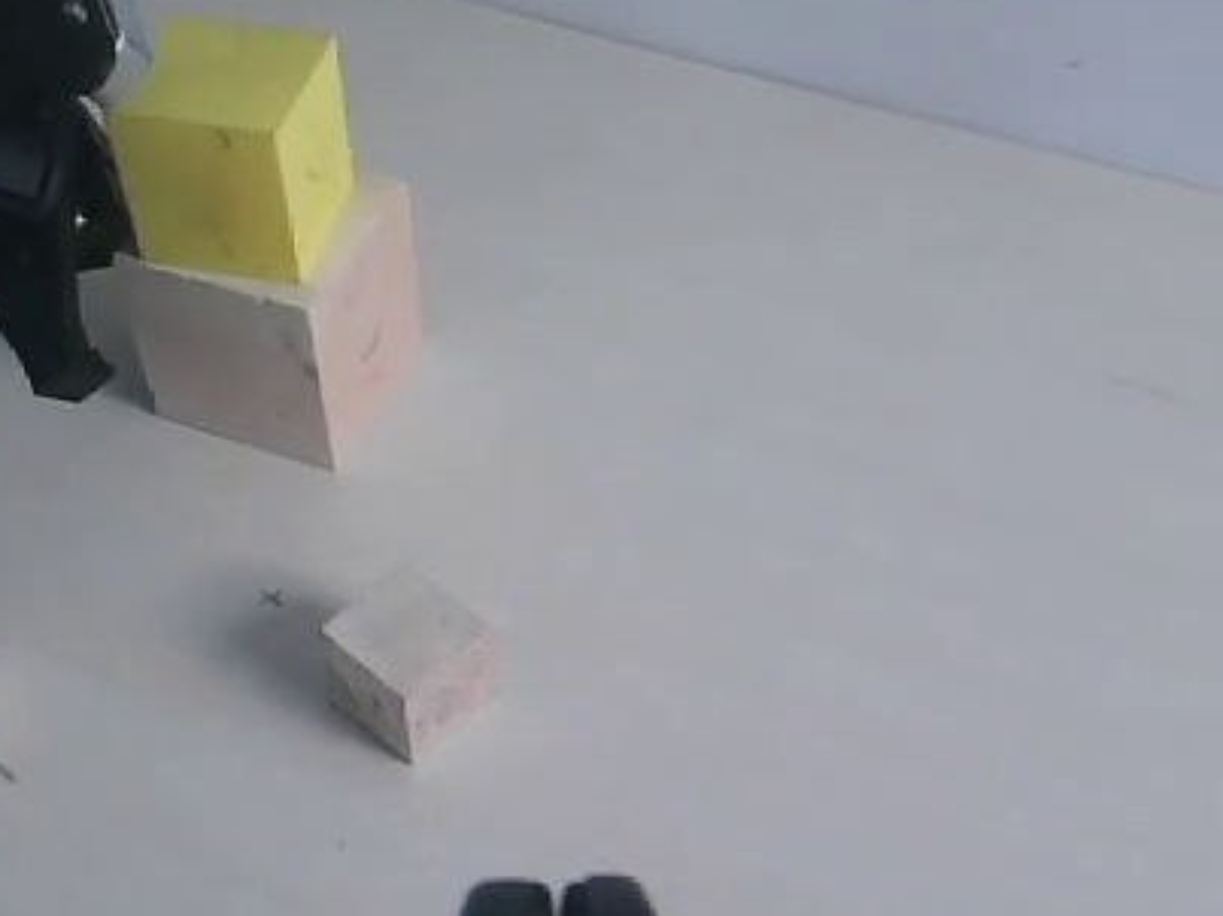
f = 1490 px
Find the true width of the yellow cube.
The yellow cube: about 8.7 centimetres.
